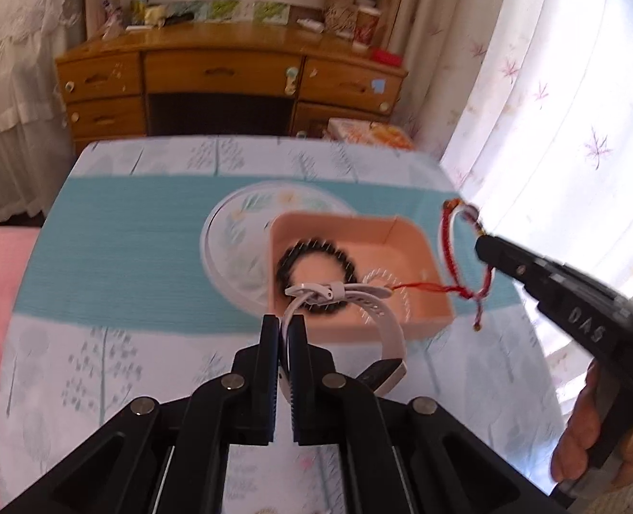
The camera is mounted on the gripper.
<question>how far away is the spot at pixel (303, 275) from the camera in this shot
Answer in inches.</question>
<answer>~12.1 inches</answer>
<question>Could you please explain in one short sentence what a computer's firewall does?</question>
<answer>A firewall filters network traffic to block connections that aren't allowed.</answer>
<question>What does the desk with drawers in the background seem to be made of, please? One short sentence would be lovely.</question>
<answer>The desk seems to be made of wood.</answer>
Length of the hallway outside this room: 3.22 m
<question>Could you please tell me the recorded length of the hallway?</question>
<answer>It's 3.22 m.</answer>
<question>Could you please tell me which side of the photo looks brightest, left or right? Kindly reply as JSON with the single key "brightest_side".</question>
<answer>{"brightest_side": "right"}</answer>
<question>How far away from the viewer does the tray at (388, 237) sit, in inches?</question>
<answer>~13.9 inches</answer>
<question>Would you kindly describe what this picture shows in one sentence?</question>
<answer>Black gripper jaws hold a pale looped band over a pinkish tray of bracelets on a patterned tablecloth, while a hand at the right holds another black tool with a red cord at its tip.</answer>
